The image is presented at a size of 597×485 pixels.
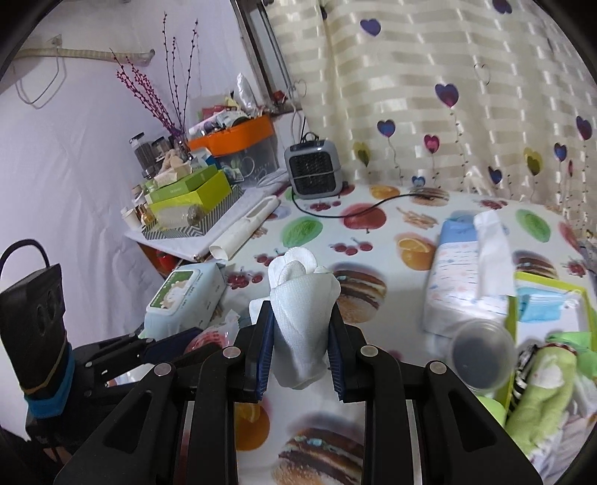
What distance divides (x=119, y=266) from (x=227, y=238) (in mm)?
867

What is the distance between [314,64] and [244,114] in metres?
0.314

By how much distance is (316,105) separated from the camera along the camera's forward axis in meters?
0.497

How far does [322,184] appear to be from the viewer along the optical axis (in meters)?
0.500

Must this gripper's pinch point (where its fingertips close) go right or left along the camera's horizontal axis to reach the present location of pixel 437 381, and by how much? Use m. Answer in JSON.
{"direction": "right", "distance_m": 0.045}

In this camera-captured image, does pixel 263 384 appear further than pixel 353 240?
No

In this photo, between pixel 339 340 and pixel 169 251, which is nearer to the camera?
pixel 339 340

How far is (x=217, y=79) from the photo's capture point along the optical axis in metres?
0.656

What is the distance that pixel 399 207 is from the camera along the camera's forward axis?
41.8cm

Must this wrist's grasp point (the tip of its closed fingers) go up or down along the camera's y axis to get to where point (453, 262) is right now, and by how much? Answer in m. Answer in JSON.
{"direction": "up", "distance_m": 0.024}

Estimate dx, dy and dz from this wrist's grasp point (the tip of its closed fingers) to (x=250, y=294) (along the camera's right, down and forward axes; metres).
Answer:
(-0.072, 0.031, 0.218)

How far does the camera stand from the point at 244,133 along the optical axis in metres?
0.614

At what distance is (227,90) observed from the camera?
659mm

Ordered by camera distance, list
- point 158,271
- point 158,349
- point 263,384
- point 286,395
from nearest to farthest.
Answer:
point 263,384 → point 158,349 → point 286,395 → point 158,271

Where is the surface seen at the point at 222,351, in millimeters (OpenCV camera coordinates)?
(-28, 38, 77)

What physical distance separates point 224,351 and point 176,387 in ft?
0.078

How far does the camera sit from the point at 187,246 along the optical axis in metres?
0.543

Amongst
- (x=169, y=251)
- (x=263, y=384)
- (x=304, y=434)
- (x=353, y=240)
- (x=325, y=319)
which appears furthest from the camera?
(x=169, y=251)

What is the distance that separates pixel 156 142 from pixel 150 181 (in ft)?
1.064

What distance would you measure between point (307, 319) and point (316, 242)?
1.027 feet

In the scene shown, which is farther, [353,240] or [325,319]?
[353,240]

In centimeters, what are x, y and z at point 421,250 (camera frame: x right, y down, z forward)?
(19.0, 0.0, 31.6)

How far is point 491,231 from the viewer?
192 mm

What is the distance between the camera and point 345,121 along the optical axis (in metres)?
0.535

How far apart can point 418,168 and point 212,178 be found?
0.573 m

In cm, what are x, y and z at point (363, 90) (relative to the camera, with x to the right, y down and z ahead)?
(16.2, -39.1, 44.6)

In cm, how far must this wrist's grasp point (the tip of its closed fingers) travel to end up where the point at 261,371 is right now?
6.0
